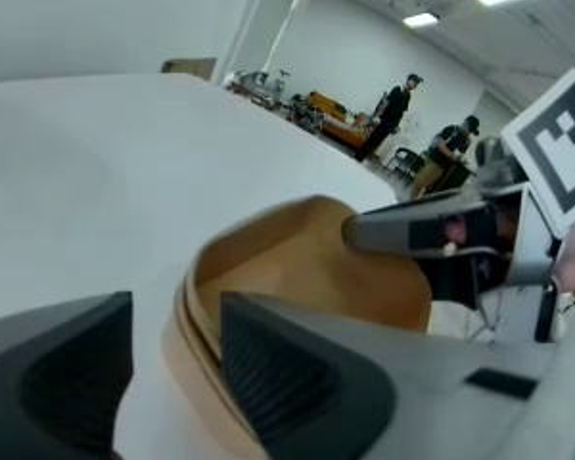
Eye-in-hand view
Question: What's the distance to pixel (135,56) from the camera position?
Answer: 639 mm.

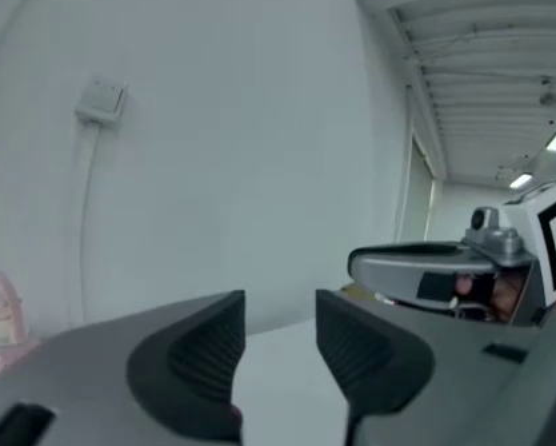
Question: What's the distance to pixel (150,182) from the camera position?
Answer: 389 mm.

